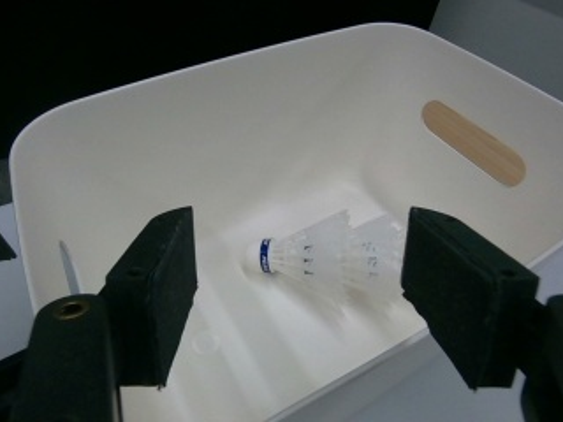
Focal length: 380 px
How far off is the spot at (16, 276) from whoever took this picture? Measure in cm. 28.5
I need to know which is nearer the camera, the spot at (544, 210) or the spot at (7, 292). spot at (544, 210)
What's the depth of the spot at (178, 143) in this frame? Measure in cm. 24.1
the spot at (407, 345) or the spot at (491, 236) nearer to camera spot at (407, 345)
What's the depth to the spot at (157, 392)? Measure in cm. 23.3
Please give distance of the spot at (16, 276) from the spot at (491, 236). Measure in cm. 35.1
